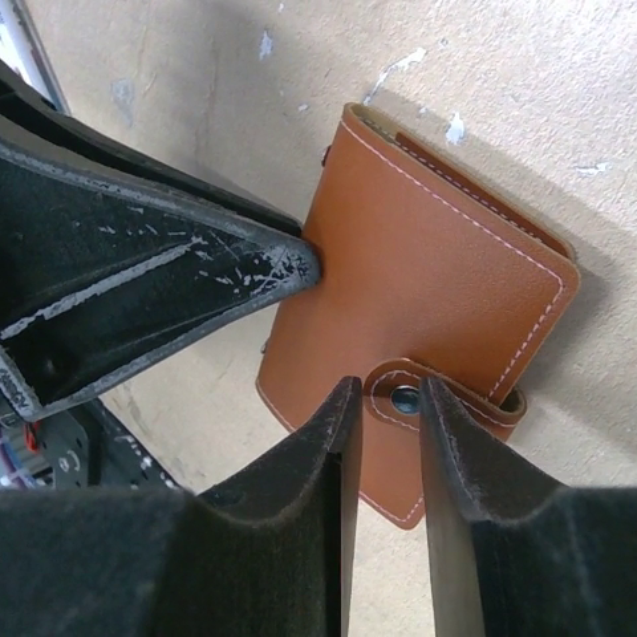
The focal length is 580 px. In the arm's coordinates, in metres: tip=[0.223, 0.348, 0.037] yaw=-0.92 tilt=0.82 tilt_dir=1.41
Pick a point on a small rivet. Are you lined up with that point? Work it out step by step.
Small rivet: pixel (406, 394)
Spot straight below the gripper: (406, 377)
Gap right in the picture: about 0.000 m
Gap up in the picture: about -0.005 m
Picture right, in the arm's axes = (cos(yaw), sin(yaw)) = (cos(-0.92), sin(-0.92)) = (0.606, -0.796)
Picture up, in the arm's axes = (-sin(yaw), cos(yaw)) = (0.796, 0.606)
Move = gap right * picture right + gap up * picture up = 0.000 * (0.606, -0.796) + (-0.005) * (0.796, 0.606) = (-0.004, -0.003) m
Goal = tip + move = (0.223, 0.348) + (-0.004, -0.003) = (0.219, 0.345) m
Length of the move = sqrt((-0.004)^2 + (-0.003)^2) = 0.005 m
Lined up (within 0.02 m)? 0.005 < 0.02, so yes
